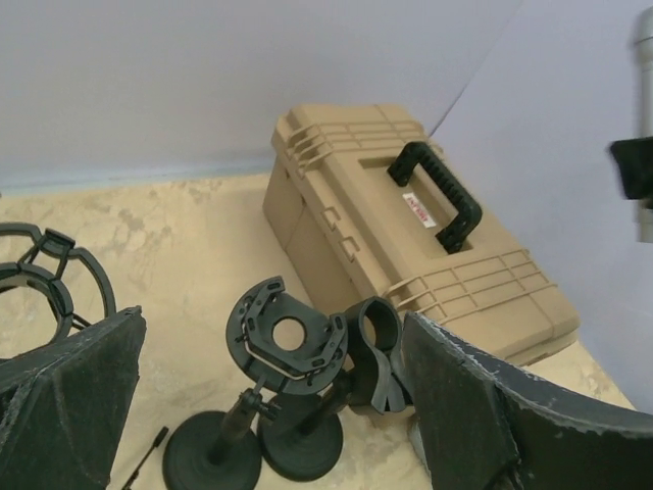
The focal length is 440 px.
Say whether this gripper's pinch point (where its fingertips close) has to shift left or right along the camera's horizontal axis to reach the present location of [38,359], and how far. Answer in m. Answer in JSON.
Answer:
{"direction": "left", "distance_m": 0.046}

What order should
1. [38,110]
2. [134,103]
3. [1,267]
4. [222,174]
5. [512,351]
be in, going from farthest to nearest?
[222,174], [134,103], [38,110], [512,351], [1,267]

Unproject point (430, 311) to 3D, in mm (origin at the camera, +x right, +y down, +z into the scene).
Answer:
(106, 69, 459)

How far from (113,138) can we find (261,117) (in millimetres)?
250

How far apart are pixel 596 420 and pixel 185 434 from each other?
49.5 cm

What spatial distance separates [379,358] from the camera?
0.365m

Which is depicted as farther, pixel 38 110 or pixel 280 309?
pixel 38 110

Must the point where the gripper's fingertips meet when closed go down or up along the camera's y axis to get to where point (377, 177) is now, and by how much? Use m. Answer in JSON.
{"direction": "up", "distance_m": 0.117}

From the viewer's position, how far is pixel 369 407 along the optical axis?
0.356 metres

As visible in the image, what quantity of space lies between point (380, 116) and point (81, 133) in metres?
0.446

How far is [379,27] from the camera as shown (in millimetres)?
740

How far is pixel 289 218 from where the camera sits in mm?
676

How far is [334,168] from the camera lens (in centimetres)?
55.9

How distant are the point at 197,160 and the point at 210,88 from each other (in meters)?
0.147

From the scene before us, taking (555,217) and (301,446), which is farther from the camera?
(555,217)

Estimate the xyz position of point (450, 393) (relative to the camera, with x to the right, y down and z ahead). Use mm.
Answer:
(29, 35, 105)

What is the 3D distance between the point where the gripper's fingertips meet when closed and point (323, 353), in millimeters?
220

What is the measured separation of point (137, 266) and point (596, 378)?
79.8 cm

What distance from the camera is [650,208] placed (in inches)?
17.24

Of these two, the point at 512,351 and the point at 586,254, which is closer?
the point at 512,351

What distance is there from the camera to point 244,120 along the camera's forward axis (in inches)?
29.83

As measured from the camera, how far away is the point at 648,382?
0.782m

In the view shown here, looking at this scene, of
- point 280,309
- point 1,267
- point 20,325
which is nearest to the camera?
point 1,267

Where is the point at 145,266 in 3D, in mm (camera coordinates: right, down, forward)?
(-260, 31, 611)

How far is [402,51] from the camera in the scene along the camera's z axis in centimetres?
81.0

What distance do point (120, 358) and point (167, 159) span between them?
0.678 metres

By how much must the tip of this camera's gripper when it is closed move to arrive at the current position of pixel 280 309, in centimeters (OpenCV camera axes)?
(-2.6, 3.4, 25.8)
